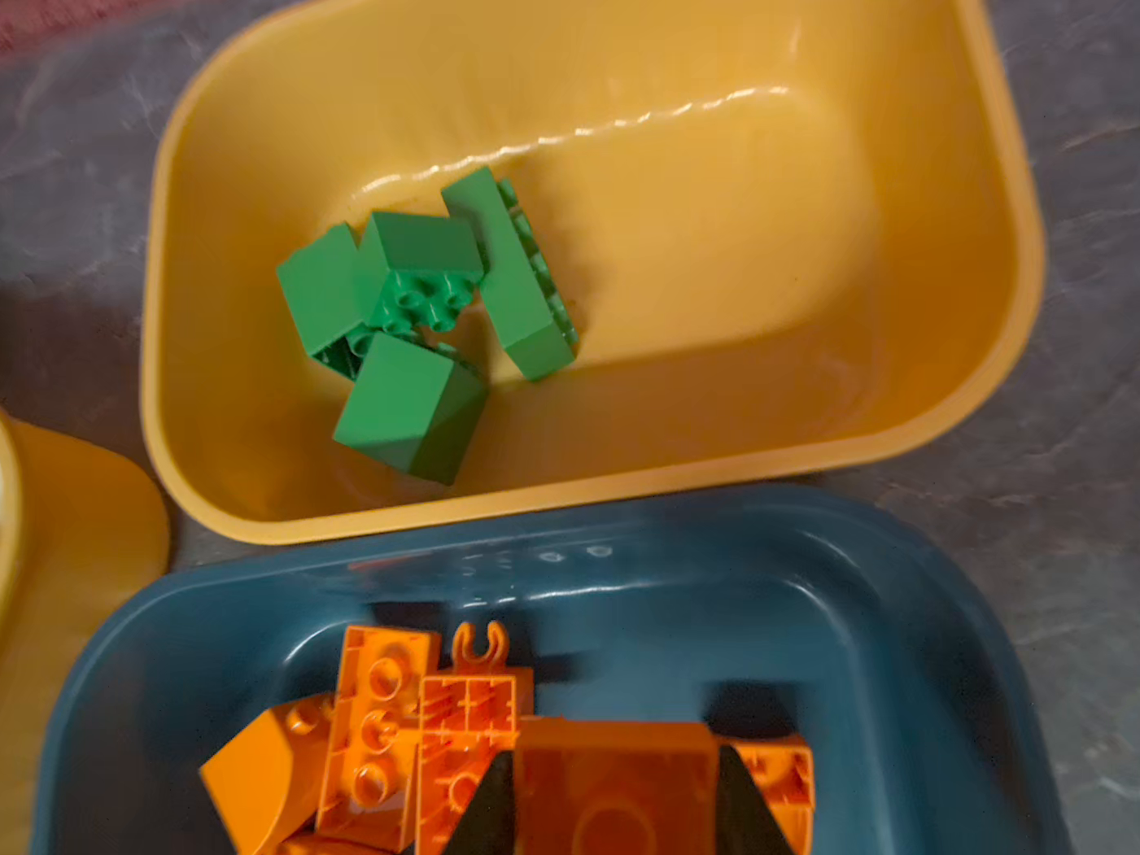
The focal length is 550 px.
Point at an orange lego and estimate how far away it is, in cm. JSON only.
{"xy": [615, 784], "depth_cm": 8.0}
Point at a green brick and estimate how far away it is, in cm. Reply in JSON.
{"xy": [414, 404], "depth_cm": 18.1}
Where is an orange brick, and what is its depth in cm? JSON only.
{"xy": [387, 659], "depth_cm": 18.6}
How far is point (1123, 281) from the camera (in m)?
0.183
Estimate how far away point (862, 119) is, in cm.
19.1
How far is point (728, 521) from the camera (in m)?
0.134
